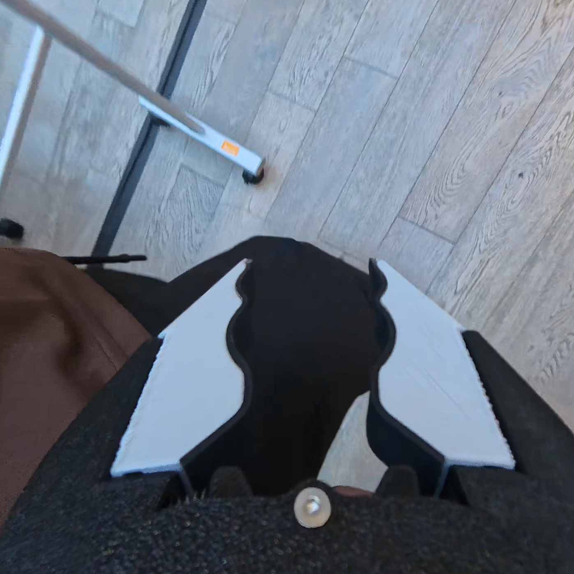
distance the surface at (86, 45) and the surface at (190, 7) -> ~23.2 inches
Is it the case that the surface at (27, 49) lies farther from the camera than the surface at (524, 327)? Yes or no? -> yes
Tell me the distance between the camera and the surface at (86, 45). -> ~24.8 inches
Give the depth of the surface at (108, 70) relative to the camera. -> ~27.0 inches
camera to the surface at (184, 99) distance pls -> ~42.4 inches
